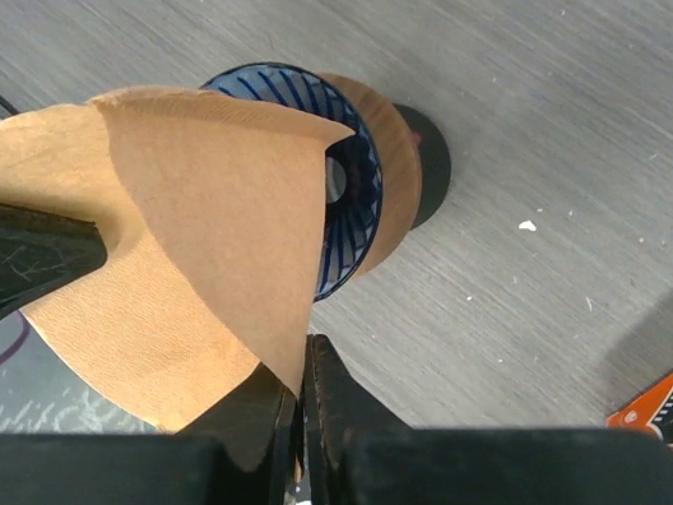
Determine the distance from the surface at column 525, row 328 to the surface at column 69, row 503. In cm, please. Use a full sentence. Between the surface at column 525, row 328 and the surface at column 69, row 503, the distance is 38.5 centimeters.
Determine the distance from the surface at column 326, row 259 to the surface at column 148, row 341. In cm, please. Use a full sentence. Between the surface at column 326, row 259 and the surface at column 148, row 341, the distance is 8.2 centimeters.
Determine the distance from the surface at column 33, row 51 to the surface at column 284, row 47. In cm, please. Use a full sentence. Between the surface at column 33, row 51 and the surface at column 284, row 47, the distance is 24.3 centimeters.
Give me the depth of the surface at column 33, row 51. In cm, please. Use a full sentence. As far as I can tell, the surface at column 33, row 51 is 48.0 centimeters from the camera.
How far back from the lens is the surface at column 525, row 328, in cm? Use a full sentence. Measured from the camera, the surface at column 525, row 328 is 38.5 centimeters away.
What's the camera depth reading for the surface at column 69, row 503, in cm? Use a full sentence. The photo places the surface at column 69, row 503 at a depth of 3.0 centimeters.
